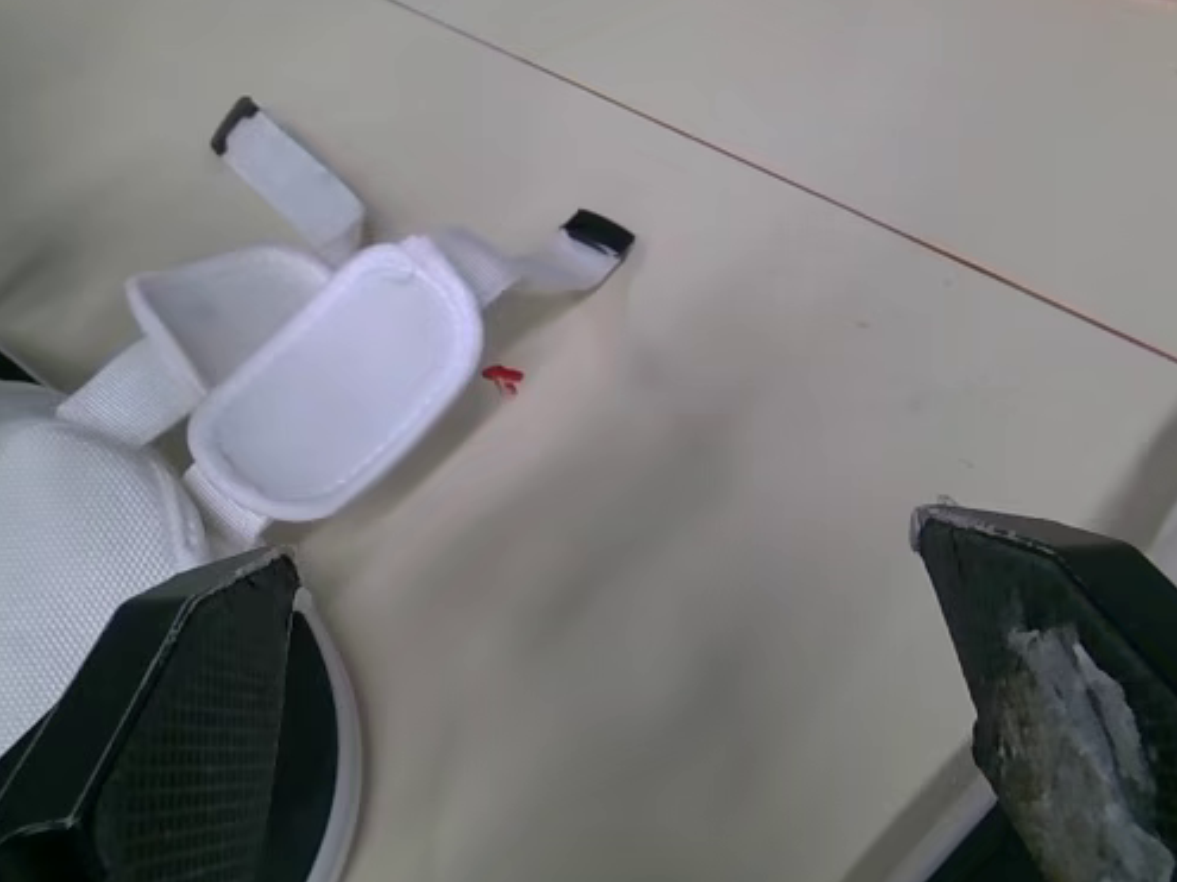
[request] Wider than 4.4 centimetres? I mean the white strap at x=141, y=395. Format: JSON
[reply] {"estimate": false}
